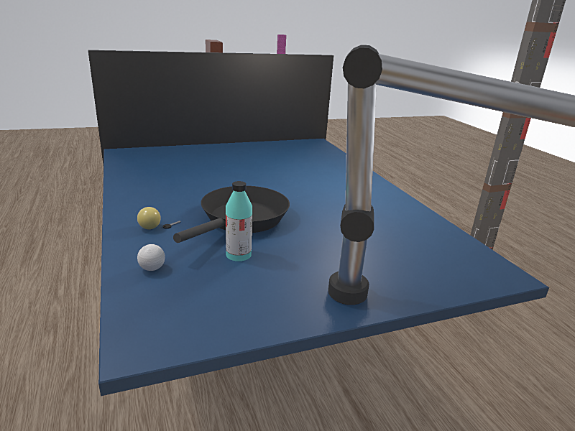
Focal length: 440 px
[request] Let me know the depth of the ball seen at (151,257). In centimeters, please.
[reply] It's roughly 91.4 cm from the lens.
[request] Please report the distance between the lens and the bottle seen at (238,223). In centimeters, please.
[reply] The depth is 95.9 cm.
[request] Please give distance of the ball seen at (151,257) from the pan seen at (261,210). In centimeters, please.
[reply] Roughly 40.7 cm.
[request] Along the viewing direction, how far away is the pan seen at (261,210)? In centimeters, please.
[reply] Estimated at 124.7 cm.
[request] farther from camera: the surface at (205,330) or the surface at (152,387)?
[reply] The surface at (152,387) is deeper.
[request] What is the depth value of the surface at (436,340)? In centimeters, please.
[reply] Approximately 209.1 cm.
